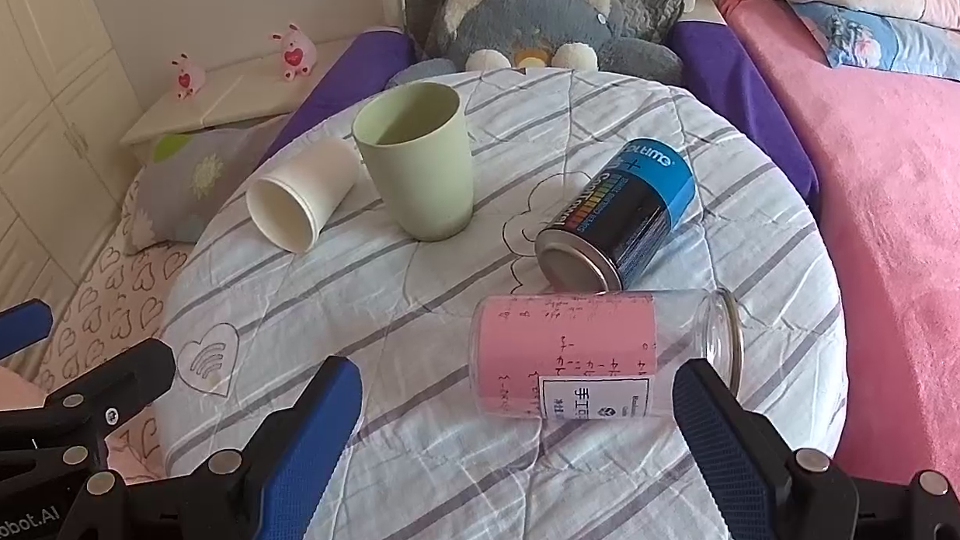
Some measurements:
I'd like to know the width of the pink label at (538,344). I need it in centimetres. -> about 8.7 cm
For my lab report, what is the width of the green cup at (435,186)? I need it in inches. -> about 2.8 in
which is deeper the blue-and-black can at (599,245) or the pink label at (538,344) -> the blue-and-black can
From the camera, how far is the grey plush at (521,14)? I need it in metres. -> about 0.923 m
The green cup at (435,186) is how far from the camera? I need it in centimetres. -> about 32.6 cm
